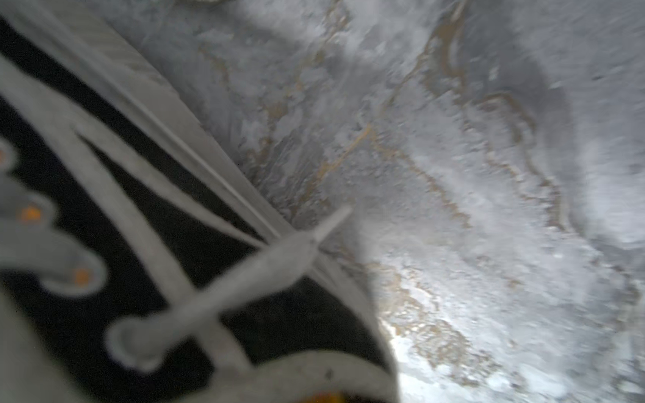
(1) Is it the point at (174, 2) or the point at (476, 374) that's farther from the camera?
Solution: the point at (476, 374)
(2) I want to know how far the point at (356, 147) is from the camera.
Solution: around 12.4 centimetres
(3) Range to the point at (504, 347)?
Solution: around 16.3 centimetres
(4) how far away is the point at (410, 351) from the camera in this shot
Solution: around 15.5 centimetres
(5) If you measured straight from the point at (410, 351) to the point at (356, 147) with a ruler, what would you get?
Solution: around 11.7 centimetres
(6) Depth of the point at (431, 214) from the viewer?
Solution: around 13.7 centimetres
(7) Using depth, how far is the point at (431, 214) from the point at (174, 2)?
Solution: around 14.8 centimetres
